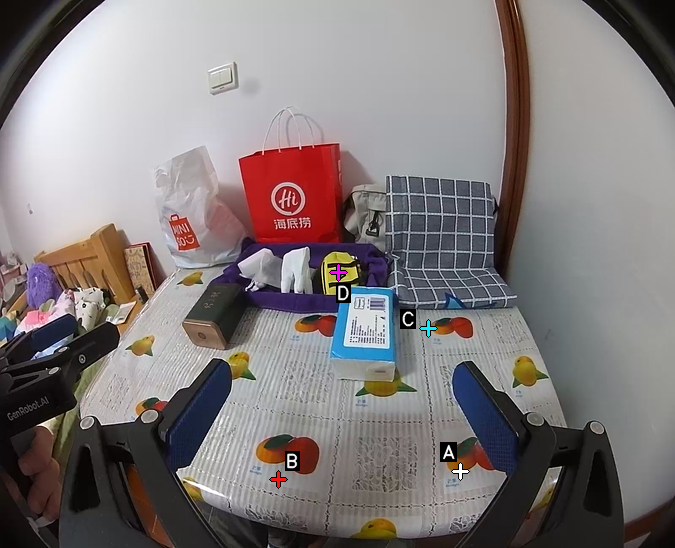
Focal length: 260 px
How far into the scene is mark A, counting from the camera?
9.4 in.
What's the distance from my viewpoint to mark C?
17.4 in.
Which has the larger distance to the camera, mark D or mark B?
Mark D.
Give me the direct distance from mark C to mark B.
13.5 in.
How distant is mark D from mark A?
16.4 in.
